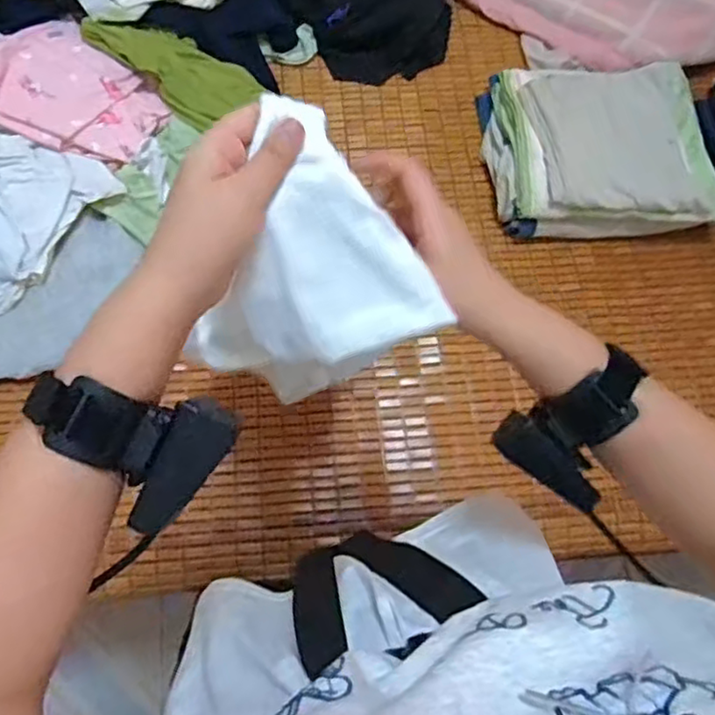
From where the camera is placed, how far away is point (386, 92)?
1041 mm

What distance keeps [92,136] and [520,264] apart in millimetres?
657

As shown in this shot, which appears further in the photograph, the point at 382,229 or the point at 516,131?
the point at 516,131

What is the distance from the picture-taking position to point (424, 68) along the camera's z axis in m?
1.064

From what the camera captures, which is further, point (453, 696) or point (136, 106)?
point (136, 106)

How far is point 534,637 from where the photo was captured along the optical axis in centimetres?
31.2

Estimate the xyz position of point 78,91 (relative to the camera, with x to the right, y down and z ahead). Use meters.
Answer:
(-0.410, -0.392, 0.891)

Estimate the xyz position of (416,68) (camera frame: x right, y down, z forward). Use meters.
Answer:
(0.100, -0.493, 1.056)

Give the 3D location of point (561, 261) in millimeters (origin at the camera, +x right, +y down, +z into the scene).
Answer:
(311, -154, 1009)

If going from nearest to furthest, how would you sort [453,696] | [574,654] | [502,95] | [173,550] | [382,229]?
[453,696] → [574,654] → [382,229] → [173,550] → [502,95]

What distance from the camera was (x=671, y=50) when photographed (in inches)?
42.86

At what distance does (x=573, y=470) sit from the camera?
426 millimetres

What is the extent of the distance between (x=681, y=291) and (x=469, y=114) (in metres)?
0.436

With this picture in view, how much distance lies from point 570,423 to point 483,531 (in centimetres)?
17.4

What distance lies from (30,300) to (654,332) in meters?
0.919

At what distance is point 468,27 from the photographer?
1094mm

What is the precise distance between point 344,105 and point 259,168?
77.0cm

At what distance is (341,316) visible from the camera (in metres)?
0.369

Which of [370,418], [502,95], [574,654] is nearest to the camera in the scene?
[574,654]

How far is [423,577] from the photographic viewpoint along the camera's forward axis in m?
0.455

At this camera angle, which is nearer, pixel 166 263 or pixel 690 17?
pixel 166 263

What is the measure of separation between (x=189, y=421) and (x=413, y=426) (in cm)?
29.6

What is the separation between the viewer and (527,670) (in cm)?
29.7
